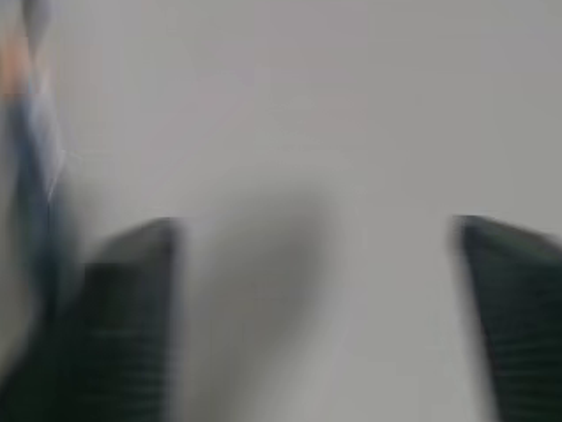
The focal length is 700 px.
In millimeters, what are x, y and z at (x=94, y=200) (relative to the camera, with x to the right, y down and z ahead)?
(-39, -2, 145)

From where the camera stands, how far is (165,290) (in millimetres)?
107

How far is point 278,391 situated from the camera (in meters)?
0.138

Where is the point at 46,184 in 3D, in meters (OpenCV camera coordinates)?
(-0.049, -0.006, 0.145)

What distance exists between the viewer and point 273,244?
0.140 m

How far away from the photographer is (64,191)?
0.146m

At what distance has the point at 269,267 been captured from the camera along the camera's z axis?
0.140 m

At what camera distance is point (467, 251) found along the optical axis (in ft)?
0.355

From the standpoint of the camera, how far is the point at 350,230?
0.139 meters

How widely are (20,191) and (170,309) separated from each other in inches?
2.06

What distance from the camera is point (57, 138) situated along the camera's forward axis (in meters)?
0.146

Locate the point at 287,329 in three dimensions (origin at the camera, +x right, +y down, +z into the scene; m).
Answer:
(0.001, 0.023, 0.139)

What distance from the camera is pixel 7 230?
5.74 inches
